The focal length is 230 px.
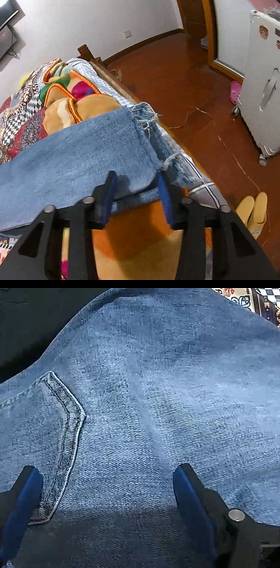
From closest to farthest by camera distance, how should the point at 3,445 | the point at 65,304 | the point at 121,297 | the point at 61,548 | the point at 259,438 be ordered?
the point at 61,548
the point at 259,438
the point at 3,445
the point at 121,297
the point at 65,304

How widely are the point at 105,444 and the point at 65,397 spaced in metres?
0.04

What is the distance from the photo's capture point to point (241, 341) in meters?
0.17

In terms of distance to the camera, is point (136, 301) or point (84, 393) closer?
point (84, 393)

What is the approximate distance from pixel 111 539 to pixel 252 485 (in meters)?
0.07

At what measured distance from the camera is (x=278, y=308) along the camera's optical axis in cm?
24.4

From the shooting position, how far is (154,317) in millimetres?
167

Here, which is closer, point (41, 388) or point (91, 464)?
point (91, 464)

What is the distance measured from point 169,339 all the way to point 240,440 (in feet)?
0.29

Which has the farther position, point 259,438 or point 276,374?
point 276,374

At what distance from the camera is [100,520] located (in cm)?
10.4

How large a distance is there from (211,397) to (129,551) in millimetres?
98

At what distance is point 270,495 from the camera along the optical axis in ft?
0.34

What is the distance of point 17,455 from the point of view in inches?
5.18

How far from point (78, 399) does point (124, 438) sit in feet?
0.13

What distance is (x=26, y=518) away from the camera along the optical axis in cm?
8.5

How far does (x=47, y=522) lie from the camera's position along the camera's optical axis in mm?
105

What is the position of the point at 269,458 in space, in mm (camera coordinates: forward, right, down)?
(113, 71, 17)

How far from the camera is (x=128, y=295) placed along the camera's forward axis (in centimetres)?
16.9

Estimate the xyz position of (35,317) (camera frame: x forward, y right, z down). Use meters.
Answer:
(0.220, -0.114, -0.124)

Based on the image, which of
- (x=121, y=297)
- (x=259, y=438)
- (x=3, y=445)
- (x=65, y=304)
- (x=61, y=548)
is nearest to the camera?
(x=61, y=548)

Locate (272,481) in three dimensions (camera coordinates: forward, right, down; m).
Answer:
(0.109, 0.072, 0.029)

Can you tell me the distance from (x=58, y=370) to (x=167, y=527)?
124 millimetres
